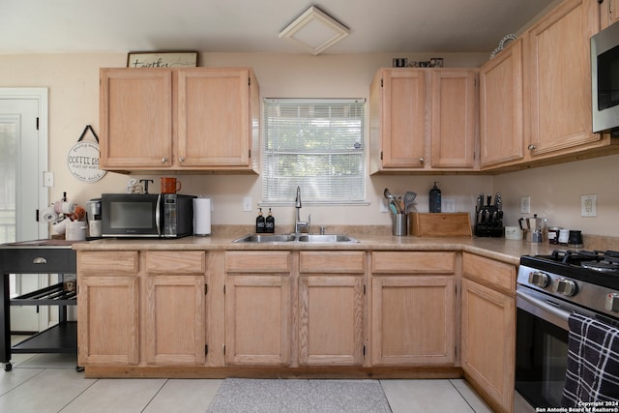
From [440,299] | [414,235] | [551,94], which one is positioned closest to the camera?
[551,94]

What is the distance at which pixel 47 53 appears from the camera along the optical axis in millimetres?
2604

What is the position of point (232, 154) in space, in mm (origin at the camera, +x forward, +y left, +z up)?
(2229, 585, 397)

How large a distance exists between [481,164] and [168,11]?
8.37ft

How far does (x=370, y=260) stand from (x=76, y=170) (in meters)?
2.65

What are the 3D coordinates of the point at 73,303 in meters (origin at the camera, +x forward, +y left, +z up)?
(1.99, 1.60, -0.66)

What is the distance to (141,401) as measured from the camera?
5.74ft

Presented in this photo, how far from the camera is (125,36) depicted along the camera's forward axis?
2.37m

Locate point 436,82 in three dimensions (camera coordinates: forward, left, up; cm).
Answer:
(224, -97, 95)

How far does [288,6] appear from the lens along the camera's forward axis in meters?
2.01

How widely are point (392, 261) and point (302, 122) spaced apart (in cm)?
146

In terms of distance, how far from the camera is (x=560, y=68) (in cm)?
153

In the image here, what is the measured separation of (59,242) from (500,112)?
10.9 feet

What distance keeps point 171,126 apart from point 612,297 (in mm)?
2572

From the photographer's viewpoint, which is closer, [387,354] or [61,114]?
[387,354]

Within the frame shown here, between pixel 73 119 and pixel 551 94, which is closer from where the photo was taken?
pixel 551 94

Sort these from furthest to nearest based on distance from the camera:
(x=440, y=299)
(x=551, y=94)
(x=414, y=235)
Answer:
1. (x=414, y=235)
2. (x=440, y=299)
3. (x=551, y=94)

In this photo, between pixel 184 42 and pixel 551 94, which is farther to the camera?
pixel 184 42

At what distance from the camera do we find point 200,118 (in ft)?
7.29

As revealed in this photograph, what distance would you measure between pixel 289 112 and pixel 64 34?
6.18 ft

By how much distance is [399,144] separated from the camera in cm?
226

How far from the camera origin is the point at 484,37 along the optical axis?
239cm

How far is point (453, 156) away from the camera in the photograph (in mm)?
2268
